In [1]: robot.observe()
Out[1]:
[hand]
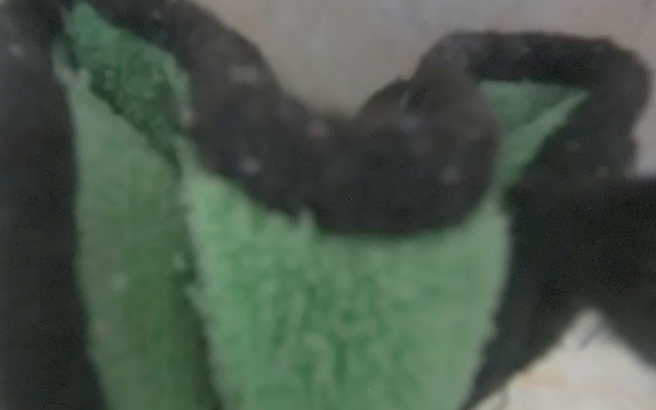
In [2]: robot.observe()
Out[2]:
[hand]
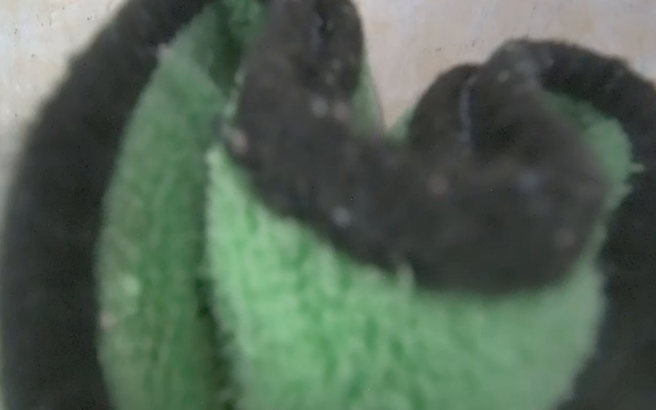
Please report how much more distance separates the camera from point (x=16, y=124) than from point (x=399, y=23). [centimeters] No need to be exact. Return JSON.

{"value_cm": 9}

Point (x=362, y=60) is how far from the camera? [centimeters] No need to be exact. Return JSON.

{"value_cm": 7}

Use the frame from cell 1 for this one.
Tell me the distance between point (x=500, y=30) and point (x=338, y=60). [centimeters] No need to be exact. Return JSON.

{"value_cm": 3}

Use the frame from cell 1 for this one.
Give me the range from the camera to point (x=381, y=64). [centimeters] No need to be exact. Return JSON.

{"value_cm": 9}

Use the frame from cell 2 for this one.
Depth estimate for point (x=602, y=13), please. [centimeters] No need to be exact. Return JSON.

{"value_cm": 20}

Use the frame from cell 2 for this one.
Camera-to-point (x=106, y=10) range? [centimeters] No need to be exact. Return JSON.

{"value_cm": 28}

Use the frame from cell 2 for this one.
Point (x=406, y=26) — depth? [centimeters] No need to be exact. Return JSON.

{"value_cm": 23}

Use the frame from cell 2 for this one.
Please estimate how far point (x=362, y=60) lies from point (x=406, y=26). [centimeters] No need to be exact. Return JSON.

{"value_cm": 18}

